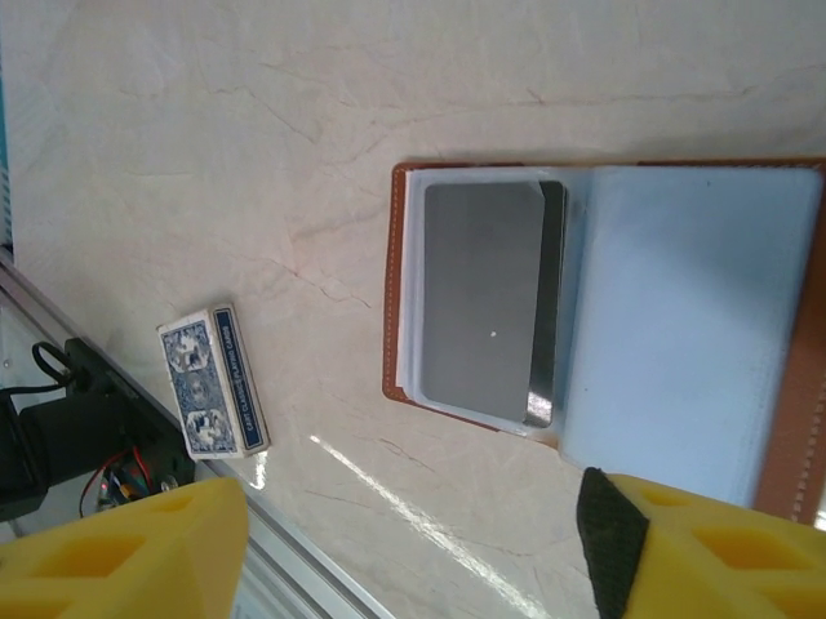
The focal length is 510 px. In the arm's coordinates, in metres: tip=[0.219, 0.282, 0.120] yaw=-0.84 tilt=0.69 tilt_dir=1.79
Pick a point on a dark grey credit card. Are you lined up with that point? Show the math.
Dark grey credit card: at (484, 303)
Spot straight below the gripper: (577, 382)
Error right in the picture: about -0.035 m
Error up in the picture: about 0.024 m
Picture right, in the arm's axes = (cos(yaw), sin(yaw)) = (cos(-0.84), sin(-0.84)) = (0.667, -0.745)
Picture up, in the arm's axes = (-sin(yaw), cos(yaw)) = (0.745, 0.667)
Move = error right * picture right + error up * picture up = -0.035 * (0.667, -0.745) + 0.024 * (0.745, 0.667) = (-0.005, 0.042) m
Goal = tip + move = (0.219, 0.282) + (-0.005, 0.042) = (0.214, 0.324) m
Distance to move = sqrt((-0.005)^2 + 0.042^2) = 0.042 m
Lined up (within 0.02 m)? 0.042 >= 0.02, so no
